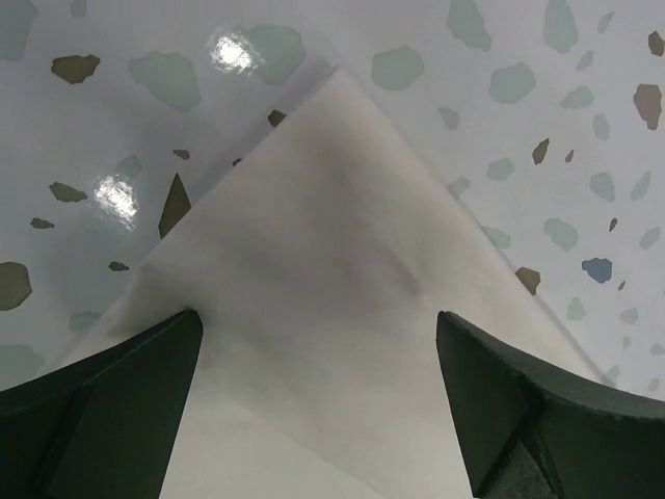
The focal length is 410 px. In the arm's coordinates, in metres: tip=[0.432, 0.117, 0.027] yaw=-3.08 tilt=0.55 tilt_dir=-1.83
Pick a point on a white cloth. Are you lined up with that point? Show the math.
White cloth: pixel (317, 264)
Spot straight below the gripper: (311, 302)
Gap right in the picture: about 0.003 m
Gap up in the picture: about 0.016 m
Picture right, in the arm's axes = (cos(yaw), sin(yaw)) = (cos(-3.08), sin(-3.08)) = (-0.998, -0.062)
Picture up, in the arm's axes = (-sin(yaw), cos(yaw)) = (0.062, -0.998)
Move = gap right * picture right + gap up * picture up = 0.003 * (-0.998, -0.062) + 0.016 * (0.062, -0.998) = (-0.002, -0.016) m
New position = tip + move = (0.432, 0.117) + (-0.002, -0.016) = (0.430, 0.101) m
Distance to move = sqrt((-0.002)^2 + (-0.016)^2) = 0.016 m
Lined up (within 0.02 m)? 0.016 < 0.02, so yes
